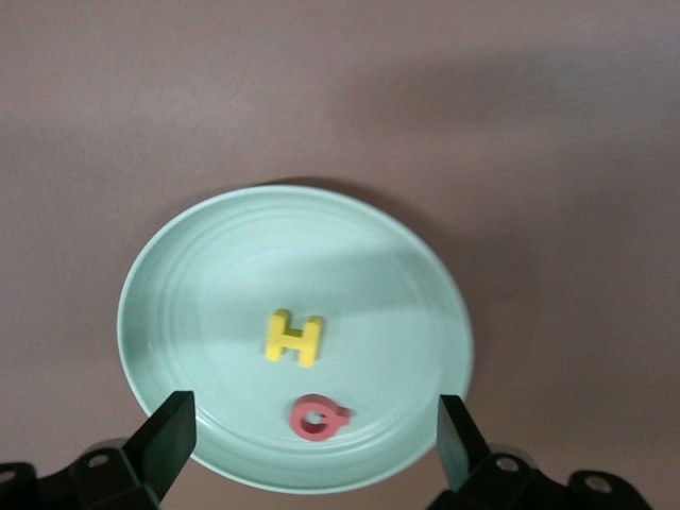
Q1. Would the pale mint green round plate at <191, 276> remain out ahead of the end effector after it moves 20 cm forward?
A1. no

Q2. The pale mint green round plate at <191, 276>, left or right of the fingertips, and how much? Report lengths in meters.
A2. Probably 0.078 m left.

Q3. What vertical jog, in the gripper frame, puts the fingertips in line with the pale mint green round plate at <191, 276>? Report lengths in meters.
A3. It's 0.045 m up in the gripper's frame.

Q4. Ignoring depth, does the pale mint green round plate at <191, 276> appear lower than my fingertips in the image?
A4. No.

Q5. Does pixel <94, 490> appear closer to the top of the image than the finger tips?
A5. No.

